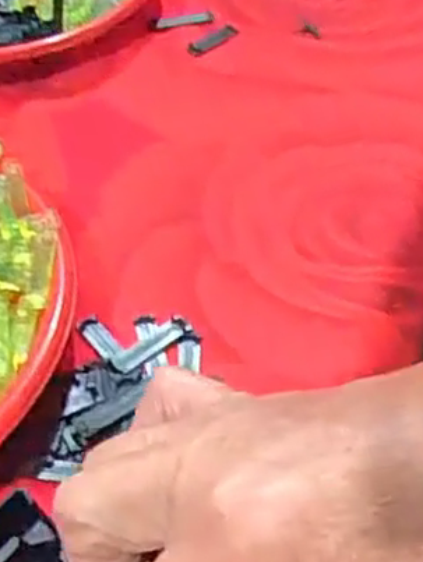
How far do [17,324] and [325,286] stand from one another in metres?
0.15

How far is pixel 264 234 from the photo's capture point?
47.0 centimetres

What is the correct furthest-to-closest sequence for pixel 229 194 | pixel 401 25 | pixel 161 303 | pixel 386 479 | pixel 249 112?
pixel 401 25 → pixel 249 112 → pixel 229 194 → pixel 161 303 → pixel 386 479

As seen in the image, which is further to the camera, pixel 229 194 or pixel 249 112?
pixel 249 112

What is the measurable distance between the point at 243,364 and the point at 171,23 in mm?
272

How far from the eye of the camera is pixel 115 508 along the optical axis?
0.24m

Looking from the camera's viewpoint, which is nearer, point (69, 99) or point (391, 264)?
point (391, 264)

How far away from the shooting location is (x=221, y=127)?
528 millimetres

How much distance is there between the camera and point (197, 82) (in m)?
0.55

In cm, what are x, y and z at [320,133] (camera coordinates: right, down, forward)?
(6.4, -8.8, 53.0)

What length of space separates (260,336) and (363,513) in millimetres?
214

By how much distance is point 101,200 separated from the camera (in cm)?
47.8

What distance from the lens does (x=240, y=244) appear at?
1.517ft

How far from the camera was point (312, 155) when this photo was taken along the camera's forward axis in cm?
51.4

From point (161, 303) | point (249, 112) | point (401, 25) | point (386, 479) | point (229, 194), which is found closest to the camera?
point (386, 479)

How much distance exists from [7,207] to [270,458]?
23.4cm

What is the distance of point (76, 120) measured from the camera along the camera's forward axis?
1.698 ft

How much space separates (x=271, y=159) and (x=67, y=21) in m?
0.17

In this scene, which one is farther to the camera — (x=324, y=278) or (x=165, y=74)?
(x=165, y=74)

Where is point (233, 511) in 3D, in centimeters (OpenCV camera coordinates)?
(0.5, 5.4, 21.4)

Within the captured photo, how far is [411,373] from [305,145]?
27.7cm

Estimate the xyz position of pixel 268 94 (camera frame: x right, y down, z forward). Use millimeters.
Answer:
(35, -116, 555)

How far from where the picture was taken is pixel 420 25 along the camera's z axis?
629 mm
